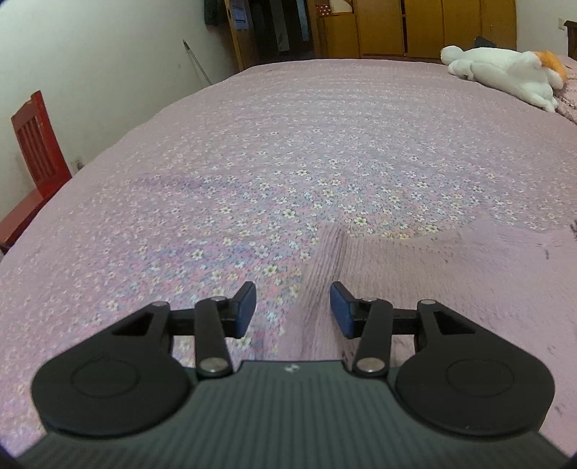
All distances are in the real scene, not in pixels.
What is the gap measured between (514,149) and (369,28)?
2284 mm

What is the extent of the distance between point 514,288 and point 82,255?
0.455 metres

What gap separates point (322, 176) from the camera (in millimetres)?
307

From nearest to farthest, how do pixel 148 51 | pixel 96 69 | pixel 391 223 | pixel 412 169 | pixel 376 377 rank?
pixel 376 377
pixel 391 223
pixel 412 169
pixel 96 69
pixel 148 51

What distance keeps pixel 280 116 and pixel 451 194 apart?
34.8 cm

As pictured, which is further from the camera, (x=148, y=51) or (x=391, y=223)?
(x=148, y=51)

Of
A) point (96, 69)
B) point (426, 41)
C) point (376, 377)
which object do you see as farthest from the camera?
point (426, 41)

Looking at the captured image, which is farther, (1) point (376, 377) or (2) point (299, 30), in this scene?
(2) point (299, 30)

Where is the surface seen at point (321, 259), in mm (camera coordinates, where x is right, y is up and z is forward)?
(21, -25, 196)

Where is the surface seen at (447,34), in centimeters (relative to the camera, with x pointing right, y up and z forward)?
(138.3, 169.9, 164.8)

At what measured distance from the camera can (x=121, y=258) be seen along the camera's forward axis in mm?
249

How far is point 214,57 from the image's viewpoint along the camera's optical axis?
223.2 centimetres

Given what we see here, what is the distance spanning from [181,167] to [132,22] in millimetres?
1894

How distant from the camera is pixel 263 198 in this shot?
287 mm

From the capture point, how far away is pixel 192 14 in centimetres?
179.8

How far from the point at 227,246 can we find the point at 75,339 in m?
0.182

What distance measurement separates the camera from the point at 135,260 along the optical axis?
24.3cm

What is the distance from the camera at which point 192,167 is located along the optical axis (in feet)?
1.221

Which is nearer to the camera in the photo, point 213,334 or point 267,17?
point 213,334

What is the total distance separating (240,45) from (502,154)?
102.16 inches

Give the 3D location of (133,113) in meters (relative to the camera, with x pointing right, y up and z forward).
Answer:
(-1.100, 0.768, 1.510)

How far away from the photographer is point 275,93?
633 millimetres

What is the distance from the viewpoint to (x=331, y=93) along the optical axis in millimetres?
587
